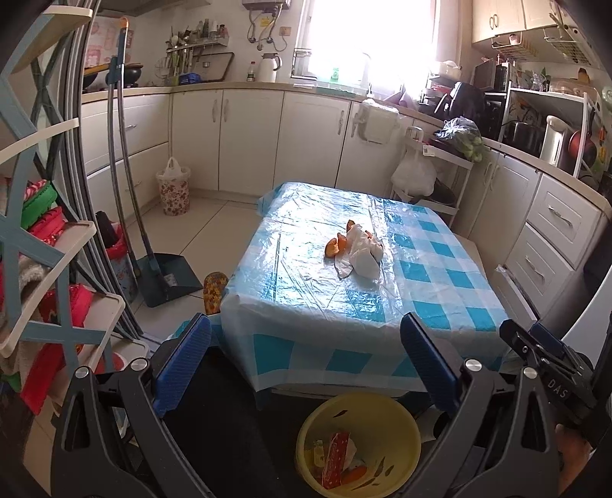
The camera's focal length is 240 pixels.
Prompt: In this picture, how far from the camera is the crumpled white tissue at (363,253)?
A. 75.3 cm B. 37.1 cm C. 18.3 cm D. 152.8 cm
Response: B.

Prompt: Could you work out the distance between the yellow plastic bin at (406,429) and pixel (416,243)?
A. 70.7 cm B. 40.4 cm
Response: B.

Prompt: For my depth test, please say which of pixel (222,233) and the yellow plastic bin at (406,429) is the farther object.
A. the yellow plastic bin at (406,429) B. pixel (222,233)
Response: B.

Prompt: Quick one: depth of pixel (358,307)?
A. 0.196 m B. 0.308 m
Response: B.

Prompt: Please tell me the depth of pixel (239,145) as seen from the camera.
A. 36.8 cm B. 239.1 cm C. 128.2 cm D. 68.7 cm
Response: C.

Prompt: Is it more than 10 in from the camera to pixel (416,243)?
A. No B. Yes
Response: B.

